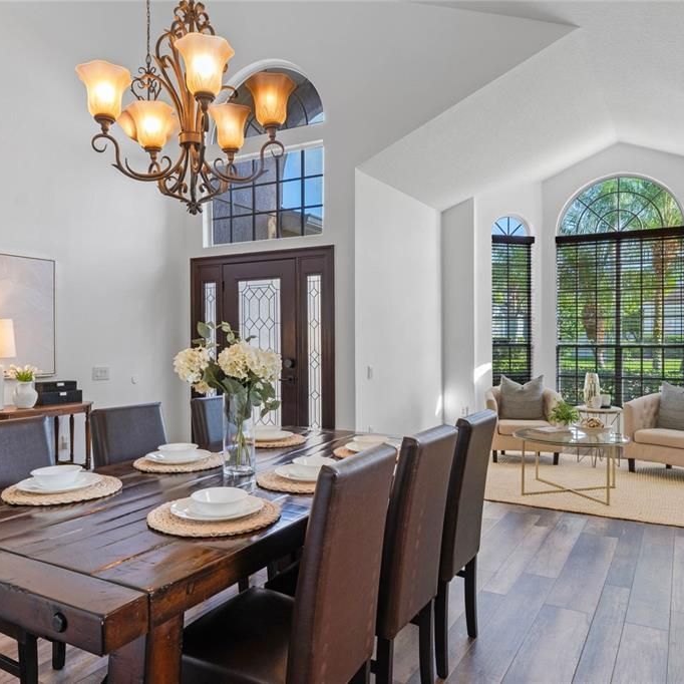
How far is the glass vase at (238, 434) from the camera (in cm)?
222.3
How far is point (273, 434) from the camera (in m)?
3.068
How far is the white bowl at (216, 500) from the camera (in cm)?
173.5
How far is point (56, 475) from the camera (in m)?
1.985
